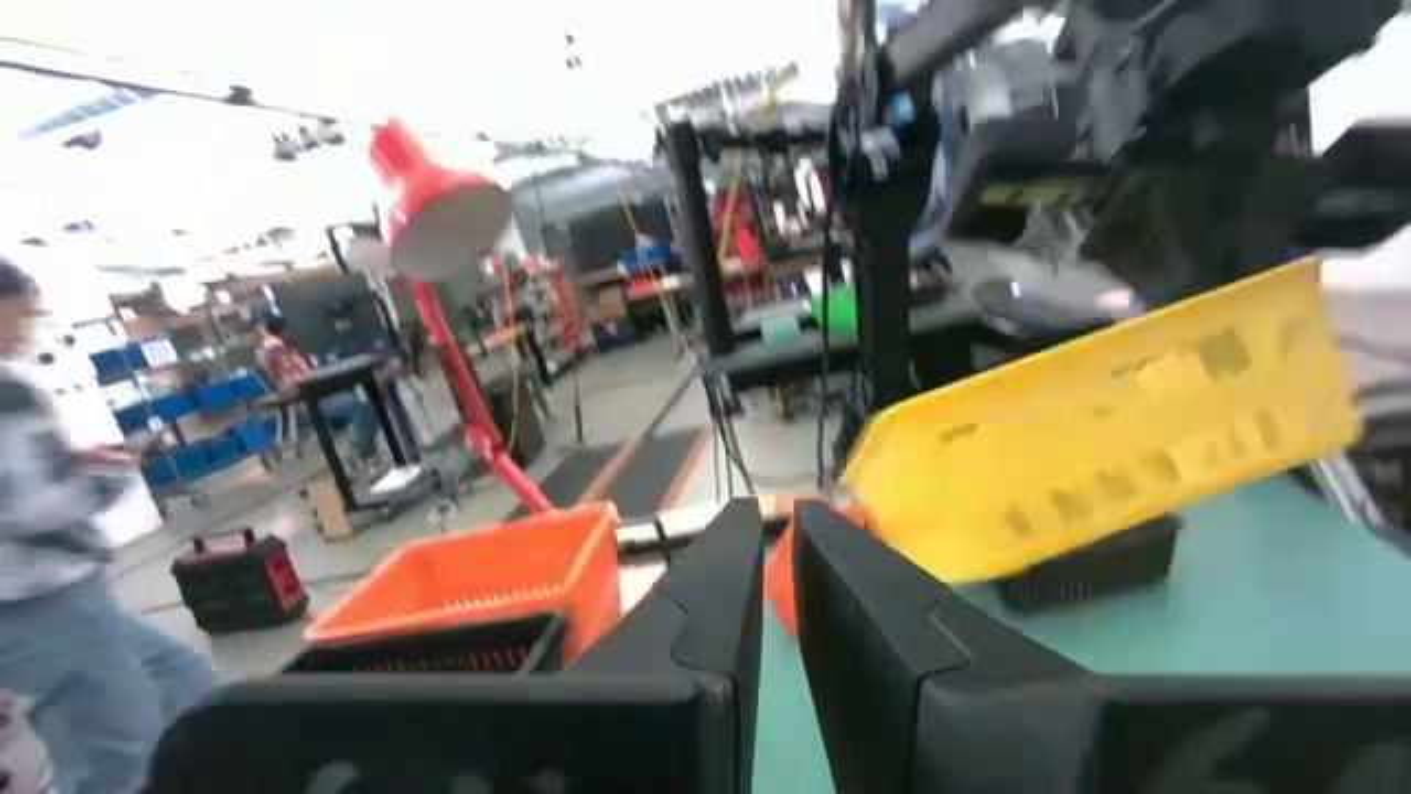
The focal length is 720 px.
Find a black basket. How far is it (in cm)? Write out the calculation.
Pixel: (1125, 563)
Endpoints: (1008, 608), (1173, 544)
Size in the image = sqrt((1173 - 1008)^2 + (608 - 544)^2) = 177 px
Real size: about 13.4 cm
Distance from the camera = focal length * real size / size in the image = 720 * 13.4 / 177 = 54.5 cm
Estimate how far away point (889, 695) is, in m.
0.063
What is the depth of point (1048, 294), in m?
1.212
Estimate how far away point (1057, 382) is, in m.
0.234
